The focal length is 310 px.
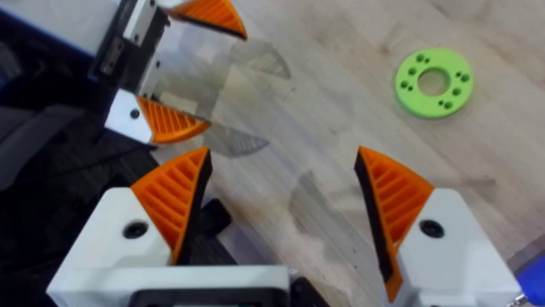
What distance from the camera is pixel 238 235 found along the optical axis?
475 millimetres

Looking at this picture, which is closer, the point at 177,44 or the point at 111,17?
the point at 111,17

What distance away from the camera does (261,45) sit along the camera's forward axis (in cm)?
48.4

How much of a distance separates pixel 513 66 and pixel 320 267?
363mm

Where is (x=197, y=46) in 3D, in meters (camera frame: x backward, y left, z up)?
(-0.513, 0.129, 0.169)

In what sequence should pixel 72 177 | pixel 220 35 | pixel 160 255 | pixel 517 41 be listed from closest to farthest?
pixel 160 255, pixel 517 41, pixel 220 35, pixel 72 177

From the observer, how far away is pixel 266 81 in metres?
0.478

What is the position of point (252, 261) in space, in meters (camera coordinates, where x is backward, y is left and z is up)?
(-0.466, 0.035, -0.168)

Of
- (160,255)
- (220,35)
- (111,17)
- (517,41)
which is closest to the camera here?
(160,255)

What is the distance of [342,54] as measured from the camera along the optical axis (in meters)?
0.449

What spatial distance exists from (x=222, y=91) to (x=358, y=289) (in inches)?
13.90

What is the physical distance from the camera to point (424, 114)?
1.311 ft

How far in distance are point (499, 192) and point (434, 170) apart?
0.078m

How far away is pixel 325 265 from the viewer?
438mm

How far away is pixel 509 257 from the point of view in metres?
0.381

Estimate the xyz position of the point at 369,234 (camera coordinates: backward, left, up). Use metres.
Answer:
(-0.425, -0.127, -0.117)

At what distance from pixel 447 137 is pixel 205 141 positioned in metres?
0.349

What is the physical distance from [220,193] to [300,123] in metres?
0.165

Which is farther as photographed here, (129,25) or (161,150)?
(161,150)

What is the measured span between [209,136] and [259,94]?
4.16 inches

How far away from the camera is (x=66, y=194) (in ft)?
5.692

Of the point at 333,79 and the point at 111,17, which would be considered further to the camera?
the point at 333,79

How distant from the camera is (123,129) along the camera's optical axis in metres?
0.300
